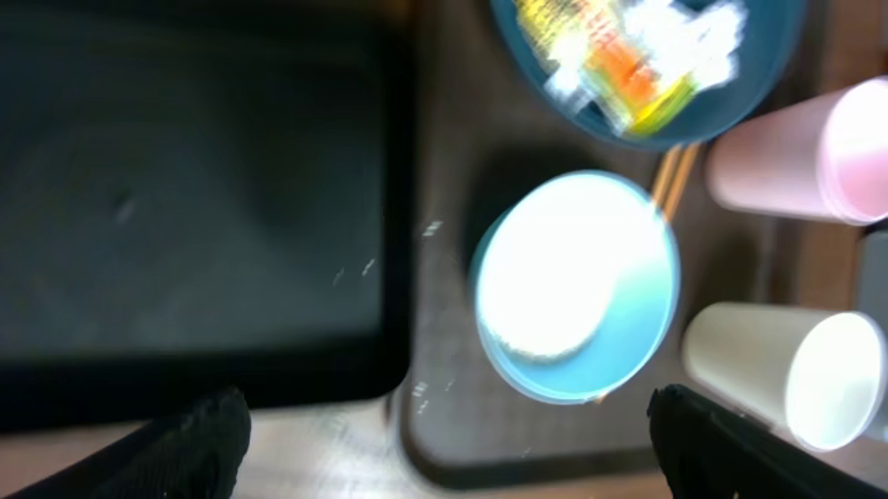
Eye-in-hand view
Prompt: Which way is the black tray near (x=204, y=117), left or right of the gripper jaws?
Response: left

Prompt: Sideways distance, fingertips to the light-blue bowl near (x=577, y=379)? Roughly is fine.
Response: right 7 centimetres

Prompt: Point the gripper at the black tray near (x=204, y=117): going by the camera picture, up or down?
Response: up

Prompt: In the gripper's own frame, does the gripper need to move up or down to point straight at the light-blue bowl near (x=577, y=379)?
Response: down

